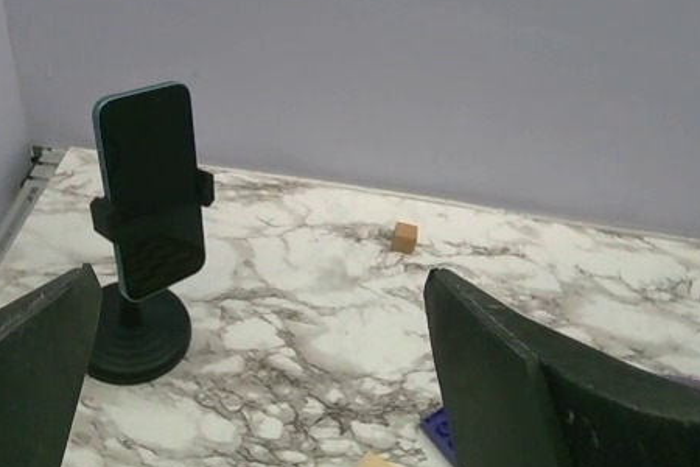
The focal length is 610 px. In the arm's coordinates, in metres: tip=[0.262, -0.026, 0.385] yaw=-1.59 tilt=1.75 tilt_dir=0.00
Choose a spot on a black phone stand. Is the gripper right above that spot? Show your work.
Black phone stand: at (140, 335)
Going straight down, the gripper lands: below the image
Offset right in the image ≈ -0.081 m
Offset up in the image ≈ 0.251 m
Image right, in the arm's axes = (cos(yaw), sin(yaw)) = (cos(-1.59), sin(-1.59)) = (-0.019, -1.000)
Image up, in the arm's axes = (-sin(yaw), cos(yaw)) = (1.000, -0.019)
Move = offset right × image right + offset up × image up = -0.081 × (-0.019, -1.000) + 0.251 × (1.000, -0.019) = (0.253, 0.076) m
Target = tip + move = (0.262, -0.026) + (0.253, 0.076) = (0.515, 0.050) m
Distance to move = √(0.253² + 0.076²) = 0.264 m
Lined up (within 0.02 m)? 0.264 ≥ 0.02, so no
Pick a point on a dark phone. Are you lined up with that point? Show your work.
Dark phone: at (151, 187)
Going straight down, the gripper lands: below the image
Offset right in the image ≈ -0.064 m
Offset up in the image ≈ 0.225 m
Image right, in the arm's axes = (cos(yaw), sin(yaw)) = (cos(-1.59), sin(-1.59)) = (-0.019, -1.000)
Image up, in the arm's axes = (-sin(yaw), cos(yaw)) = (1.000, -0.019)
Move = offset right × image right + offset up × image up = -0.064 × (-0.019, -1.000) + 0.225 × (1.000, -0.019) = (0.226, 0.060) m
Target = tip + move = (0.262, -0.026) + (0.226, 0.060) = (0.488, 0.034) m
Distance to move = √(0.226² + 0.060²) = 0.234 m
Lined up (within 0.02 m)? 0.234 ≥ 0.02, so no
